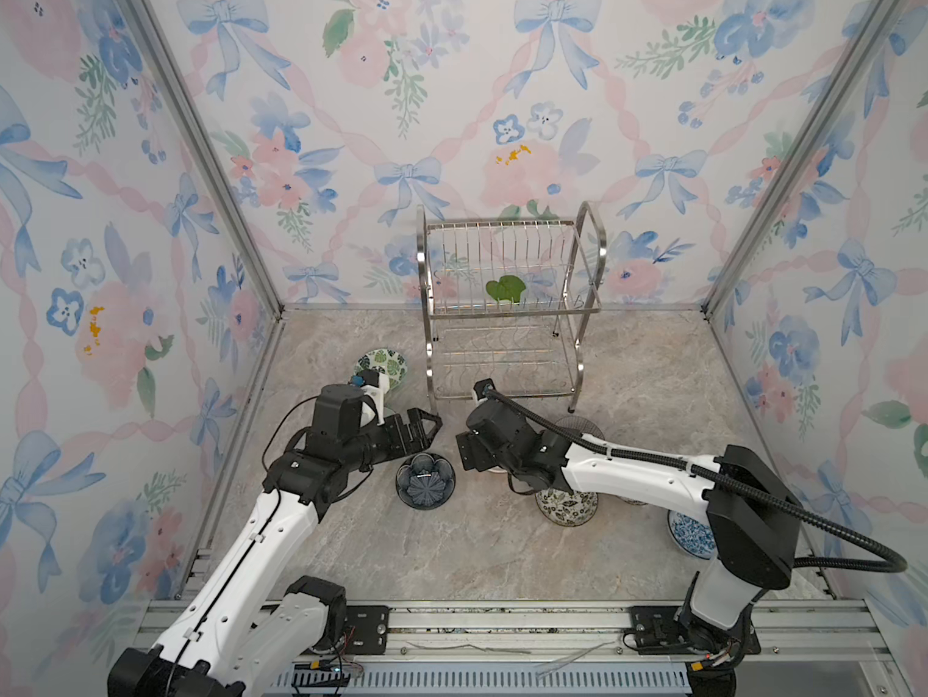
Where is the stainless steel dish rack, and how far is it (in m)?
(503, 299), 0.857 m
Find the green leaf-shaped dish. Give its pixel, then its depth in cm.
(508, 288), 88.1 cm
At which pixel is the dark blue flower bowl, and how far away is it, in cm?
(425, 480), 90.8 cm
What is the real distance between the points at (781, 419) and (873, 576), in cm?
33.2
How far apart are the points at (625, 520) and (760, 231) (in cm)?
72.4
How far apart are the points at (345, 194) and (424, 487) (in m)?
0.660
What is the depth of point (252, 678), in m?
0.483
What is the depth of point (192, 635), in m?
0.410
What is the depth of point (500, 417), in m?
0.643
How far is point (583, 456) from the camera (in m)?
0.578
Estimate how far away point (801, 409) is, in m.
0.935
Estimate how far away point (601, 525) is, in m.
0.859
